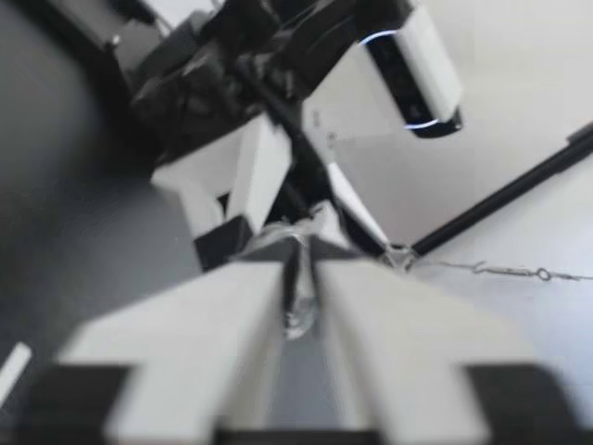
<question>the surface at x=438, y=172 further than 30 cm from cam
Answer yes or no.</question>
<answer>yes</answer>
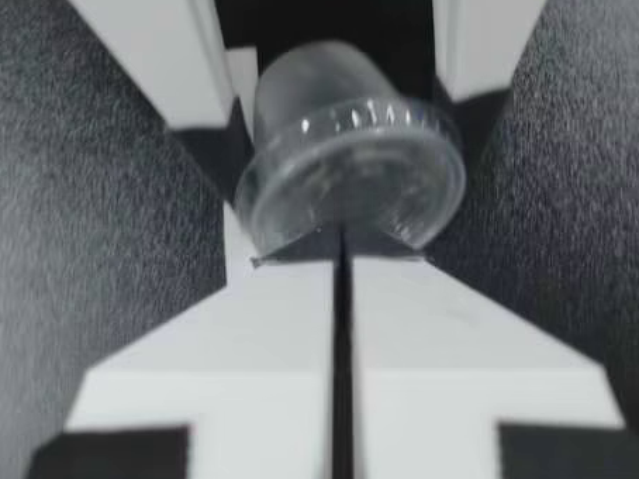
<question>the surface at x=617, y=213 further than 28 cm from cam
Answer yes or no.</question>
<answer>no</answer>
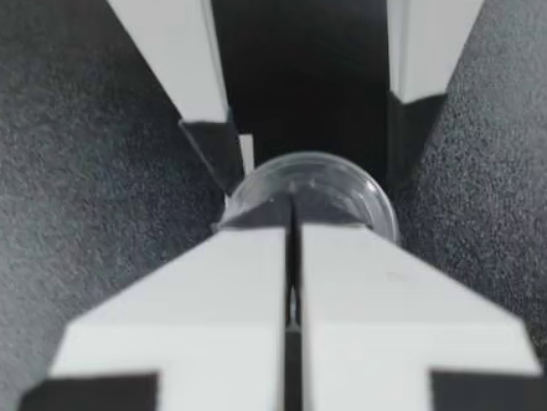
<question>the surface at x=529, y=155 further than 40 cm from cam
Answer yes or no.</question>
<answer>no</answer>
